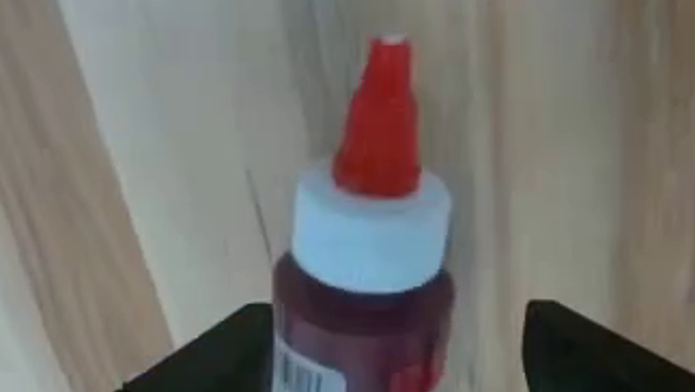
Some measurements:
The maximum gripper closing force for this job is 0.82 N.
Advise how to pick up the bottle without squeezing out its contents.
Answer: Grip it gently around the sides.
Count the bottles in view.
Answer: One bottle.
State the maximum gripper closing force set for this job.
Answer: The maximum gripper closing force is 0.82 N.
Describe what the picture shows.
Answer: A small bottle of dark red liquid with a white collar and a pointed red tip is between two black gripper fingers, against a wood-grain surface.
Depth to the red food coloring bottle at (362, 386), please. In cm, please.
Answer: I'd estimate 11.0 centimeters.
